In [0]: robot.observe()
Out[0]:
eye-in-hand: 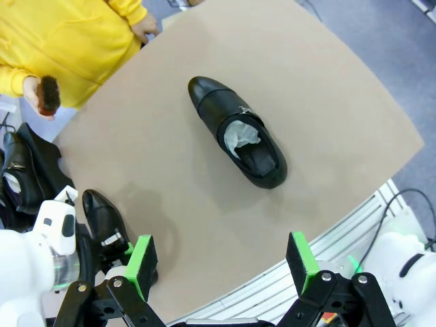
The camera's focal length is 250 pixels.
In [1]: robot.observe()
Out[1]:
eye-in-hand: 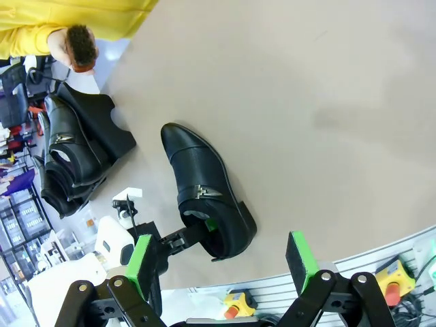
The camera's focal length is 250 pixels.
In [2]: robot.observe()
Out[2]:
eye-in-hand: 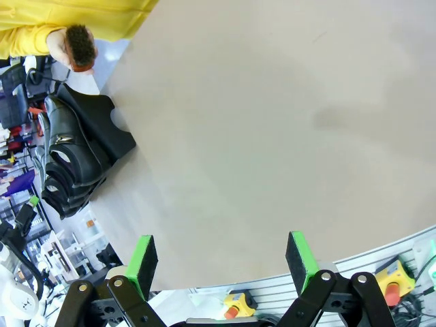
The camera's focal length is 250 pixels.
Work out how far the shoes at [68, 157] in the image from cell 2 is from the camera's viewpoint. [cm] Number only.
46.9
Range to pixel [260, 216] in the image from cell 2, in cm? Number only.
44.2
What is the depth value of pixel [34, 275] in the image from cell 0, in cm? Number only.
22.5
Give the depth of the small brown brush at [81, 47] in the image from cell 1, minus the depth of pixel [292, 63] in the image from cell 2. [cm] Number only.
9.3
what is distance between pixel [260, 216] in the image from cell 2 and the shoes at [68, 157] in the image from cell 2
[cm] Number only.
41.5
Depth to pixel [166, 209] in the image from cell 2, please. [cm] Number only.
58.7
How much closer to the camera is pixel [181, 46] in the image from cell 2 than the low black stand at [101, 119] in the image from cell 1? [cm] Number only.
11.1
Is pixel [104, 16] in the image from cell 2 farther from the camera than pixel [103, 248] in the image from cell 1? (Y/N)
Y
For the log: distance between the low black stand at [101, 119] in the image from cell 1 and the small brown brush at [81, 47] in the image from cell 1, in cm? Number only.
17.8
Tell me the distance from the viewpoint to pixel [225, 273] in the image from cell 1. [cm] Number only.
54.9
